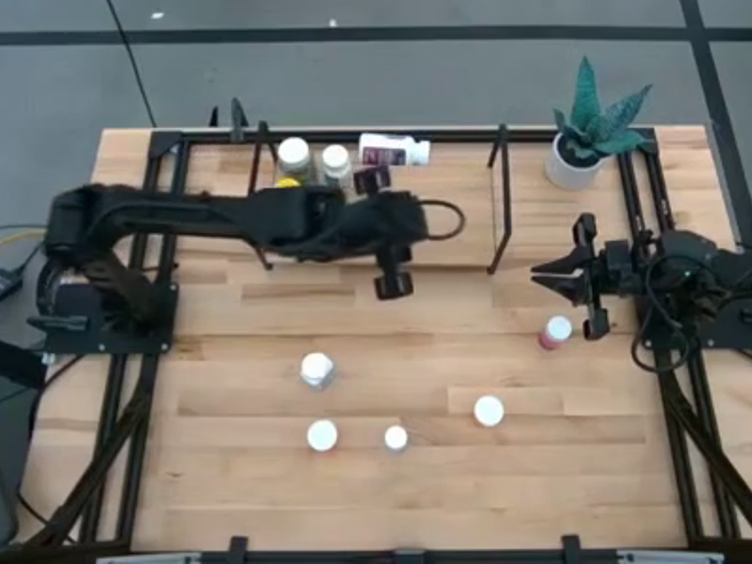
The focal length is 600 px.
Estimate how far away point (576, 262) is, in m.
0.864
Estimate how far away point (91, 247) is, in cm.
66.0
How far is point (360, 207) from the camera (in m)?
0.674
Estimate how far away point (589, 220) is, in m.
0.876
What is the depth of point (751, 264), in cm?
84.2
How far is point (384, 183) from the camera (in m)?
0.808
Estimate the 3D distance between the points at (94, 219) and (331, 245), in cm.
27.7
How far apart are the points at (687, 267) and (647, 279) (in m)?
0.079
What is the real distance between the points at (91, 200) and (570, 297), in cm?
65.2
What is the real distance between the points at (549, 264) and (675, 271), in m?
0.167
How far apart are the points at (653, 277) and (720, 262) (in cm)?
10.2
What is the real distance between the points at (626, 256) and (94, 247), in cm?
65.4
